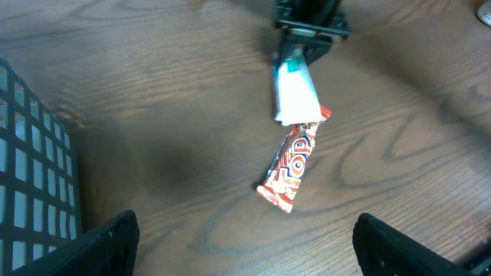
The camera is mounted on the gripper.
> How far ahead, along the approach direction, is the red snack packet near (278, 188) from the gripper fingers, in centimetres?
About 20.5 cm along the axis.
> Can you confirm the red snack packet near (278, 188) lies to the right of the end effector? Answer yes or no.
yes
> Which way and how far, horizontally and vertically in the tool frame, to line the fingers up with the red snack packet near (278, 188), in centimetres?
Move 4.3 cm right and 14.0 cm down.
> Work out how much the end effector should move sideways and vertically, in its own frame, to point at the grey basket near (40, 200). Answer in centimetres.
You'd move 17.3 cm left and 6.6 cm down.
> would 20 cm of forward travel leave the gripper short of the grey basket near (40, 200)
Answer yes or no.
no
